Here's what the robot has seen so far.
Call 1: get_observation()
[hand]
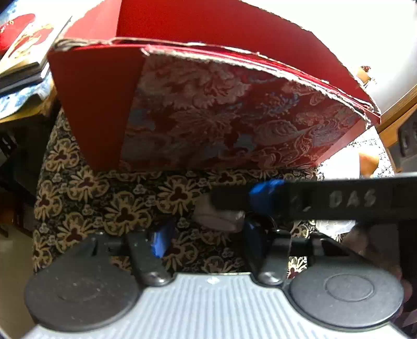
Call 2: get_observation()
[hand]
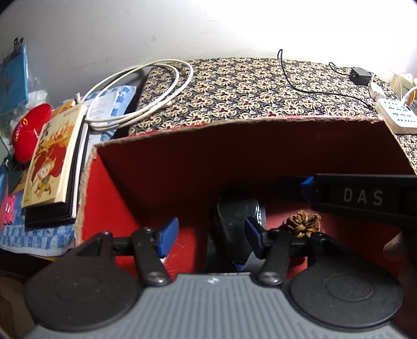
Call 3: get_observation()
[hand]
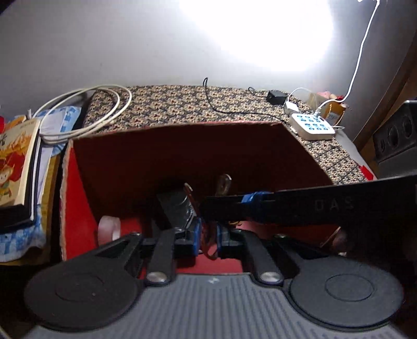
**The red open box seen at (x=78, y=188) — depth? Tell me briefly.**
Around 0.164 m.

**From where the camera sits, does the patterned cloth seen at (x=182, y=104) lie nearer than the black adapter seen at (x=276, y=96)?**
yes

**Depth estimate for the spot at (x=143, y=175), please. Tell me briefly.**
0.239 m.

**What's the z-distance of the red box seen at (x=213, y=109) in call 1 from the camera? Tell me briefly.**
Around 0.110 m.

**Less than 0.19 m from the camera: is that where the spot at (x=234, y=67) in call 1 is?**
yes

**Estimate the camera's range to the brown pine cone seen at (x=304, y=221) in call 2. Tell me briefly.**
Maybe 0.180 m.

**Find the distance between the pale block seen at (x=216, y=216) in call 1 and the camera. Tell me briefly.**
Around 0.146 m.

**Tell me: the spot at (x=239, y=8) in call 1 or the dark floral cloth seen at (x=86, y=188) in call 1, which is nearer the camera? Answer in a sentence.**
The dark floral cloth seen at (x=86, y=188) in call 1 is the nearer one.

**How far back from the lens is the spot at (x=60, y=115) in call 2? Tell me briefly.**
0.298 m.

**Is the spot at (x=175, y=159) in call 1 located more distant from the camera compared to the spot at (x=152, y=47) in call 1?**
yes

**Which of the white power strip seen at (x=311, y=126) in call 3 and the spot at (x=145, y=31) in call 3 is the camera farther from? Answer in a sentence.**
That would be the white power strip seen at (x=311, y=126) in call 3.

